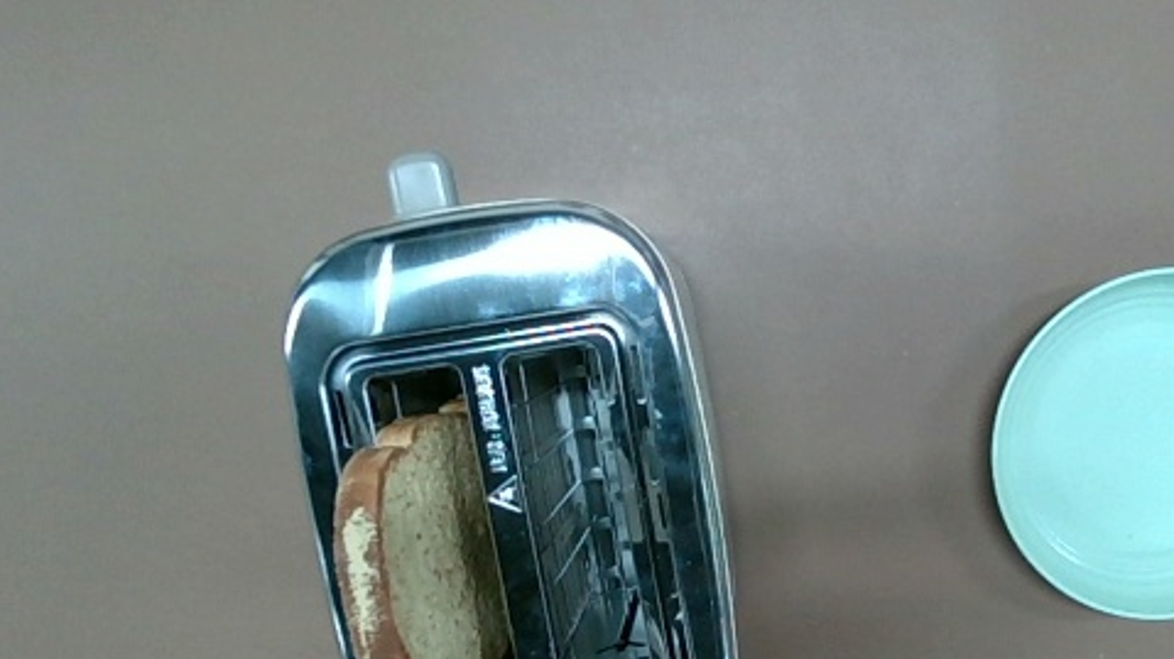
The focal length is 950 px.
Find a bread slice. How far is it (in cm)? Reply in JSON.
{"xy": [420, 584], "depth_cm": 33.6}
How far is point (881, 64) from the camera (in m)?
0.516
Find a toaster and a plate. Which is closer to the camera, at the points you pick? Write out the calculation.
Toaster: at (530, 309), depth ~ 34.8 cm
Plate: at (1167, 449), depth ~ 54.2 cm
Comparison: 34.8 < 54.2
Closer: toaster
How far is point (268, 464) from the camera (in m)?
0.541
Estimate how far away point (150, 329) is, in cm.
53.0
